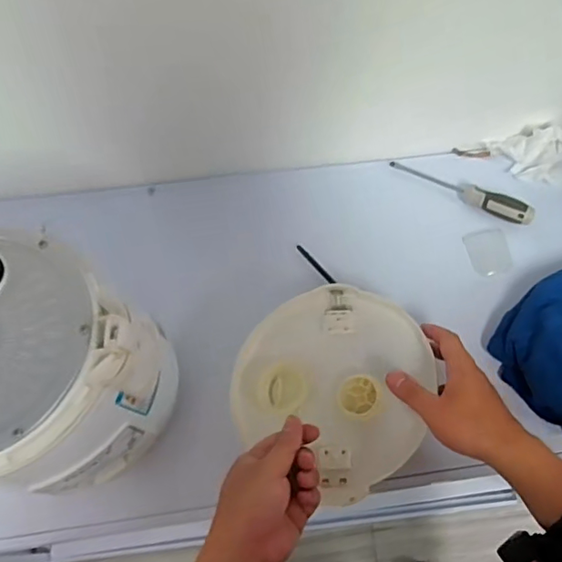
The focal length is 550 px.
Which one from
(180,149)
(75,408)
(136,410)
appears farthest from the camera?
(180,149)

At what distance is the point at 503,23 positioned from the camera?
0.68 m

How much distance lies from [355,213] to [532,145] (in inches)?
9.53

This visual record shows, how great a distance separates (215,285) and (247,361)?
0.21 m

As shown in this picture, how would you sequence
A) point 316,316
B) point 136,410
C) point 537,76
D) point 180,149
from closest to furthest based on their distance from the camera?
point 136,410
point 316,316
point 537,76
point 180,149

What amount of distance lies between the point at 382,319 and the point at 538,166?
0.30 m

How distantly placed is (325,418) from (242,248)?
1.004 ft

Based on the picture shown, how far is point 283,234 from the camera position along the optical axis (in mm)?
776

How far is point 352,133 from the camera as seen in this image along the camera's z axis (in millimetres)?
870

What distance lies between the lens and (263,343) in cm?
60.0

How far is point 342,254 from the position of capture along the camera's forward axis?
74.7 centimetres

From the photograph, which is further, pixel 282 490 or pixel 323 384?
pixel 323 384

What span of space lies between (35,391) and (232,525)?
0.18 metres

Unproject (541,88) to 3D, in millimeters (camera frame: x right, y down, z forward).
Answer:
(337, -248, 692)

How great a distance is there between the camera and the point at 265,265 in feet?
2.58

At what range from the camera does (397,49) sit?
78.5 centimetres

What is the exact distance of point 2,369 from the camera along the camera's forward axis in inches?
18.26

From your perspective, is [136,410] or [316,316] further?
[316,316]

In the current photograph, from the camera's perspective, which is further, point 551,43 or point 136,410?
point 551,43

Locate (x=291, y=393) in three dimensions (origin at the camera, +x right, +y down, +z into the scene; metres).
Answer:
(0.013, 0.118, 0.575)

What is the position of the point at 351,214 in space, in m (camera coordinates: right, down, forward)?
(0.099, -0.087, 0.757)

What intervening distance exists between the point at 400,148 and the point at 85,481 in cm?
61.4

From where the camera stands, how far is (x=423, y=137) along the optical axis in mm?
831
